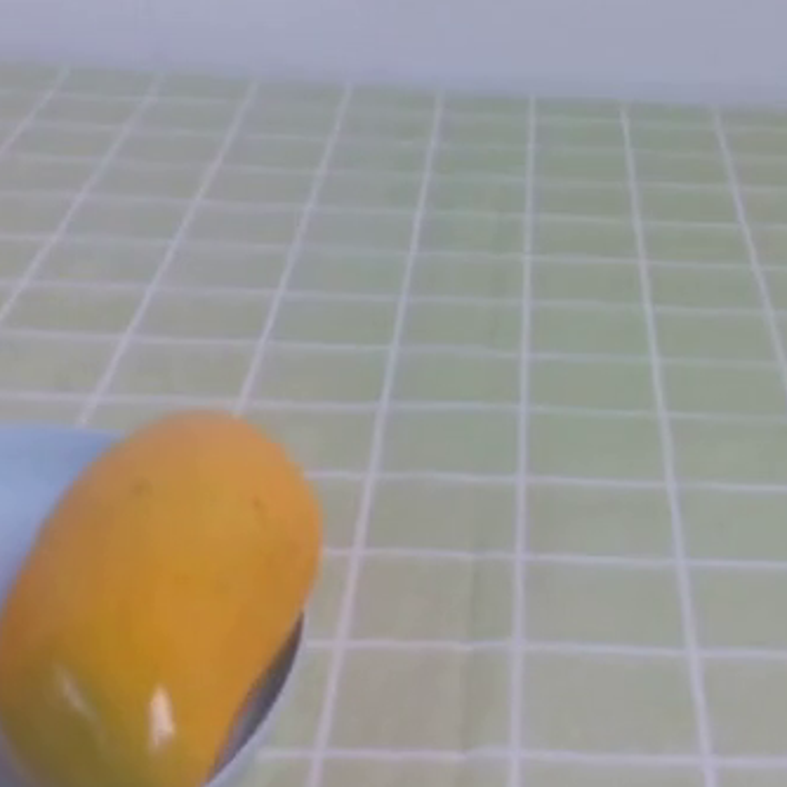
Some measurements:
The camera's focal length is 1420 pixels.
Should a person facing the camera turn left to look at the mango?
no
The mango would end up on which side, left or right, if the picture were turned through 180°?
right
